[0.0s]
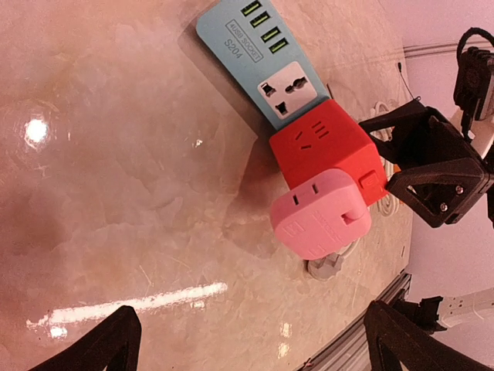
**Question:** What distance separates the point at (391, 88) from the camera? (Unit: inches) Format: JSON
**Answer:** {"answer_in": 20.7}

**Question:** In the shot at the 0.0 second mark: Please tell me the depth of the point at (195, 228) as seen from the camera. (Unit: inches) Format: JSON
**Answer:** {"answer_in": 7.0}

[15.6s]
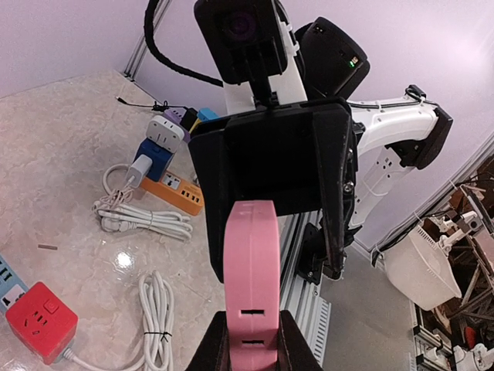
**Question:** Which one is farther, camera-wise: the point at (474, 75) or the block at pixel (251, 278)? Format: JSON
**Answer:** {"answer": "point at (474, 75)"}

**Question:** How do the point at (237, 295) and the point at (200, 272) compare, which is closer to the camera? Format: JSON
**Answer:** {"answer": "point at (237, 295)"}

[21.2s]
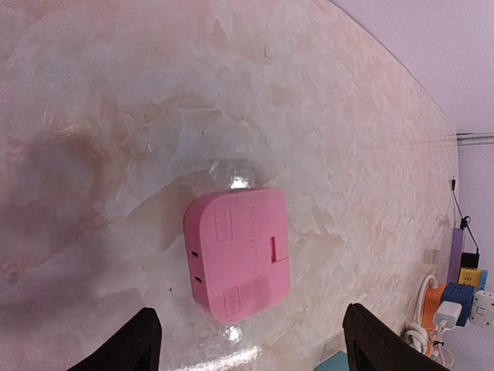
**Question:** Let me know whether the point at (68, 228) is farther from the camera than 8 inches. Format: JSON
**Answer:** {"answer": false}

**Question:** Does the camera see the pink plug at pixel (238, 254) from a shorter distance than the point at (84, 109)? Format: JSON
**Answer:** {"answer": false}

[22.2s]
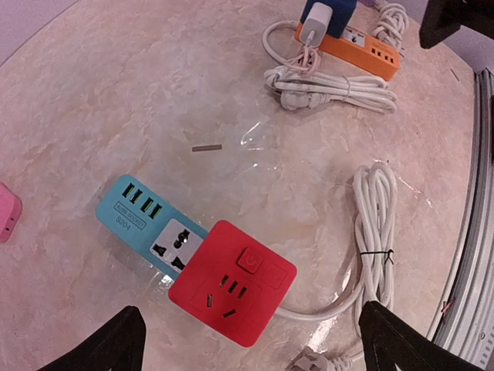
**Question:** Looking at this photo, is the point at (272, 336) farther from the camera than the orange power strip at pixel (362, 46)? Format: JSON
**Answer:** {"answer": false}

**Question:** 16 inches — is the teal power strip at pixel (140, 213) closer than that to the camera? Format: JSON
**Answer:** {"answer": true}

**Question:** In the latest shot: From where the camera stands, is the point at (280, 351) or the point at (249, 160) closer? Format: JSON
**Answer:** {"answer": "point at (280, 351)"}

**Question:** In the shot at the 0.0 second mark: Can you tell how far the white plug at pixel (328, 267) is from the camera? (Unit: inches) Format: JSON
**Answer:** {"answer_in": 10.4}

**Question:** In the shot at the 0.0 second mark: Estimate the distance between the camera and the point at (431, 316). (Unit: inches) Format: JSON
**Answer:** {"answer_in": 18.9}

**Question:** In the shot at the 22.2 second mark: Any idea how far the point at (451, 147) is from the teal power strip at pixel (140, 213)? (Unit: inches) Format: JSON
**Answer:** {"answer_in": 16.8}

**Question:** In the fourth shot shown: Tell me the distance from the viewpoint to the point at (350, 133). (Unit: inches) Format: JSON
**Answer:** {"answer_in": 12.2}

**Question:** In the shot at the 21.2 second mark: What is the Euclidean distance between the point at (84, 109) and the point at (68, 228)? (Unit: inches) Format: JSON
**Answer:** {"answer_in": 2.0}

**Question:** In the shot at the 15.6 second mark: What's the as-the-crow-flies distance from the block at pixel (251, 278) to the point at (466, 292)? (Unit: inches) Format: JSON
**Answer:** {"answer_in": 157.3}

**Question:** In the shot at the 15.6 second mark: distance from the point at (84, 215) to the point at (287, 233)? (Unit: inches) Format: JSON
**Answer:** {"answer_in": 18.4}

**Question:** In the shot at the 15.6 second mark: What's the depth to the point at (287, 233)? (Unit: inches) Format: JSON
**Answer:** {"answer_in": 26.4}

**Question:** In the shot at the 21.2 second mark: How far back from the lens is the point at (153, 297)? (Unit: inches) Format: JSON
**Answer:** {"answer_in": 4.6}

